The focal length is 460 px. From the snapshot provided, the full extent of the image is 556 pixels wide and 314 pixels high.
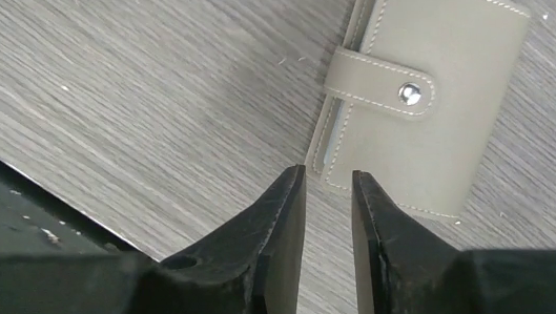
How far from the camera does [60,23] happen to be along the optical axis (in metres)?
0.215

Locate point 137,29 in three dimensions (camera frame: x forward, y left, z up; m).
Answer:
(0.214, 0.064, 0.059)

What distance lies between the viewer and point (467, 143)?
20.6cm

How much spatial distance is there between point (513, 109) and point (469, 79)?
0.122 ft

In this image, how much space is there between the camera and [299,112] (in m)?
0.219

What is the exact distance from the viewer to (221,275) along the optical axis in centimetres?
6.9

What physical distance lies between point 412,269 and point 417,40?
0.477 feet

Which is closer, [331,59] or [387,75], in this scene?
[387,75]

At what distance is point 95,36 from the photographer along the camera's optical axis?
0.216 m

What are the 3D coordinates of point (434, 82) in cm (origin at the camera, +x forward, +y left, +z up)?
(19.3, -6.9, 3.3)

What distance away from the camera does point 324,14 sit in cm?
20.8

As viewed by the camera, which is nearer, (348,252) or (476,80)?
(476,80)

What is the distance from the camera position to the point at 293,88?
0.711ft

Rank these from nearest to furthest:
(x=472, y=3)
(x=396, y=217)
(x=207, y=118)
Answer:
(x=396, y=217), (x=472, y=3), (x=207, y=118)

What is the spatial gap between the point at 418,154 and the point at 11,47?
193 millimetres

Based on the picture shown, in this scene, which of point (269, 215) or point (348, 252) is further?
point (348, 252)

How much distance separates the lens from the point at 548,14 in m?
0.203

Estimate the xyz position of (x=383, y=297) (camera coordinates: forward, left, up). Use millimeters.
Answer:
(73, -17, -23)

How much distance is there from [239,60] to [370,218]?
0.135 metres

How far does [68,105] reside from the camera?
0.224m

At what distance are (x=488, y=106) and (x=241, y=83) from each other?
0.117 m

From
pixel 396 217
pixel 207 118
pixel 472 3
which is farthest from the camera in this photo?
pixel 207 118

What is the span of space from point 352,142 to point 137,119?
0.102 m
